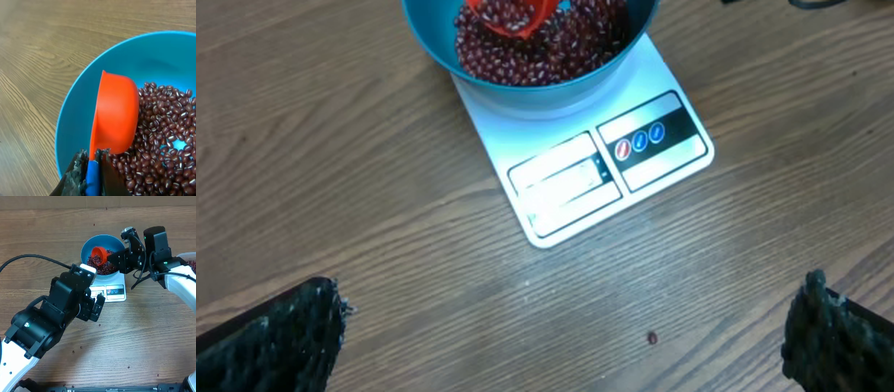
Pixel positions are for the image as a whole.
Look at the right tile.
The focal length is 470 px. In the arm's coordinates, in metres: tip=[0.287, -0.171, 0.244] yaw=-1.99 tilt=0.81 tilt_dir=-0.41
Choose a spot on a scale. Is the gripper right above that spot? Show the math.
Scale: pixel (600, 160)
Spot straight below the gripper: (573, 311)
Gap right in the picture ≈ 0.019 m
Gap up in the picture ≈ 0.105 m
Picture right, in the arm's axes = (cos(yaw), sin(yaw)) = (cos(-1.99), sin(-1.99)) = (-0.407, -0.913)
Picture up, in the arm's axes = (-sin(yaw), cos(yaw)) = (0.913, -0.407)
Move = gap right * picture right + gap up * picture up = 0.019 * (-0.407, -0.913) + 0.105 * (0.913, -0.407) = (0.088, -0.060) m
Target = tip + move = (0.287, -0.171) + (0.088, -0.060) = (0.375, -0.231) m
Distance to move = sqrt(0.088^2 + (-0.060)^2) = 0.107 m
Lined up (within 0.02 m)? 0.107 >= 0.02, so no
